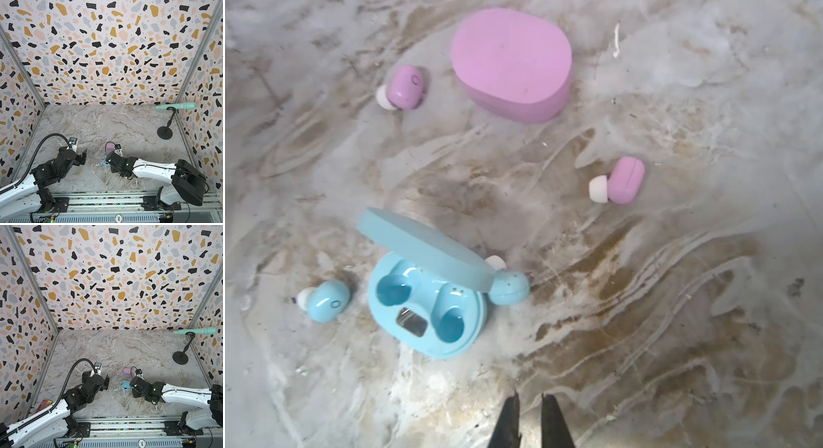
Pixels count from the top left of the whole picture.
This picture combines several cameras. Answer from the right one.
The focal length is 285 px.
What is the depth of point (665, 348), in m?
0.135
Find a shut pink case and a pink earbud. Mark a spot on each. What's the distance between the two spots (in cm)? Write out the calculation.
Shut pink case: pixel (511, 61), depth ≈ 13.0 cm
Pink earbud: pixel (405, 85), depth ≈ 15.0 cm
Difference in the image plane ≈ 5.7 cm
Depth difference = 15.0 - 13.0 = 2.0 cm
Straight-line distance = √(difference in the image plane² + depth difference²) = √(5.7² + 2.0²) = 6.0 cm
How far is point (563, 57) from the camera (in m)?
0.128
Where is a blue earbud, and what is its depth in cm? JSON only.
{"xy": [326, 300], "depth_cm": 14.3}
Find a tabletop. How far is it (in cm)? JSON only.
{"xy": [745, 349], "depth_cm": 13.1}
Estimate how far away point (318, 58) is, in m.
0.173
